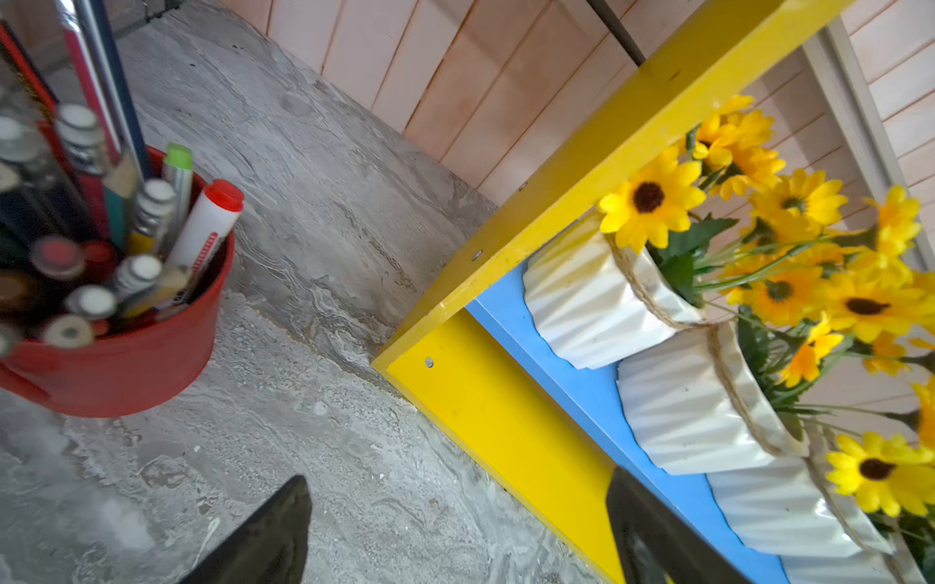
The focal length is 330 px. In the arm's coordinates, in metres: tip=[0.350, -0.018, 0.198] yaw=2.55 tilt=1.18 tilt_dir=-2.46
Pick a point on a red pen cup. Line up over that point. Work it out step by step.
Red pen cup: at (115, 378)
Spot straight below the gripper: (302, 519)
Error right in the image: about -0.109 m
Error up in the image: about 0.045 m
Image right, in the arm's axes = (cos(yaw), sin(yaw)) = (cos(2.55), sin(2.55)) = (-0.830, 0.558)
Image up, in the arm's axes = (-sin(yaw), cos(yaw)) = (-0.558, -0.830)
Move = error right * image right + error up * image up = -0.109 * (-0.830, 0.558) + 0.045 * (-0.558, -0.830) = (0.065, -0.098) m
Target = tip + move = (0.350, -0.018) + (0.065, -0.098) = (0.415, -0.116) m
Length of the move = sqrt(0.065^2 + (-0.098)^2) = 0.118 m
Already lined up (within 0.02 m)? 0.118 >= 0.02, so no
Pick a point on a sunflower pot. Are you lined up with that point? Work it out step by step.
Sunflower pot: at (605, 307)
Spot straight below the gripper: (302, 519)
Error right in the image: about 0.097 m
Error up in the image: about 0.090 m
Image right, in the arm's axes = (cos(yaw), sin(yaw)) = (cos(2.55), sin(2.55)) = (-0.830, 0.558)
Image up, in the arm's axes = (-sin(yaw), cos(yaw)) = (-0.558, -0.830)
Move = error right * image right + error up * image up = 0.097 * (-0.830, 0.558) + 0.090 * (-0.558, -0.830) = (-0.131, -0.021) m
Target = tip + move = (0.350, -0.018) + (-0.131, -0.021) = (0.219, -0.039) m
Length of the move = sqrt((-0.131)^2 + (-0.021)^2) = 0.133 m
Lined up (within 0.02 m)? 0.133 >= 0.02, so no
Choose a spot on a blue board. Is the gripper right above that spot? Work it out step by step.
Blue board: at (582, 390)
Spot straight below the gripper: (302, 519)
Error right in the image: about 0.132 m
Error up in the image: about 0.067 m
Image right, in the arm's axes = (cos(yaw), sin(yaw)) = (cos(2.55), sin(2.55)) = (-0.830, 0.558)
Image up, in the arm's axes = (-sin(yaw), cos(yaw)) = (-0.558, -0.830)
Move = error right * image right + error up * image up = 0.132 * (-0.830, 0.558) + 0.067 * (-0.558, -0.830) = (-0.147, 0.018) m
Target = tip + move = (0.350, -0.018) + (-0.147, 0.018) = (0.203, 0.000) m
Length of the move = sqrt((-0.147)^2 + 0.018^2) = 0.148 m
Lined up (within 0.02 m)? 0.148 >= 0.02, so no
